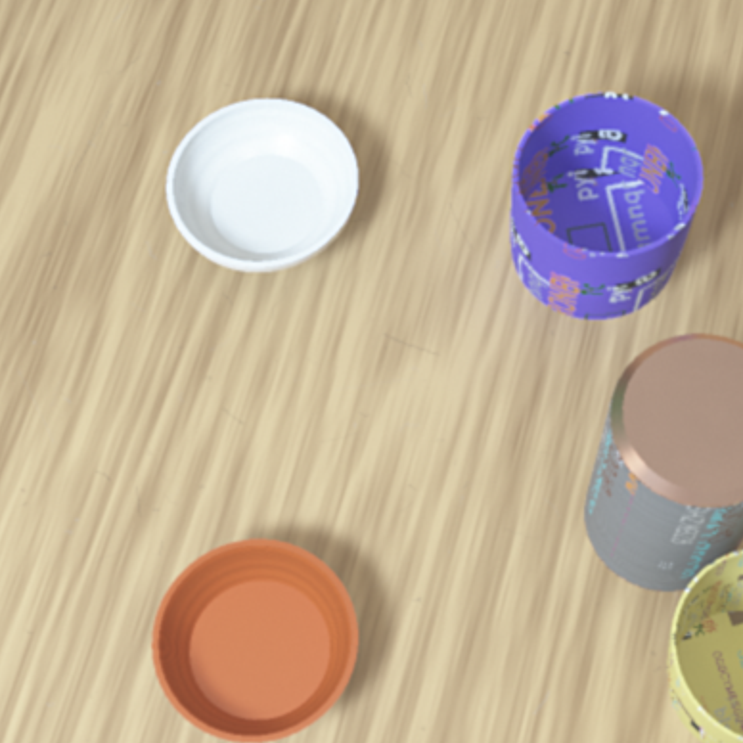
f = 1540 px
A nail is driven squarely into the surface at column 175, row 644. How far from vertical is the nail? 61 deg
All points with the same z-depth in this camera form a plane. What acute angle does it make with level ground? 23 deg
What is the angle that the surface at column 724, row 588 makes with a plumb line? 7 deg
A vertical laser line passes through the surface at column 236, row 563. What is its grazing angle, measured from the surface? 28 deg
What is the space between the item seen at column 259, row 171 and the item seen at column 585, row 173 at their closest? 70 mm
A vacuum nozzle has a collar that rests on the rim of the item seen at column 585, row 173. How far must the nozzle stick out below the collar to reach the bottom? 58 mm
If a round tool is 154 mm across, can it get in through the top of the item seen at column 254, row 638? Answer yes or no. No
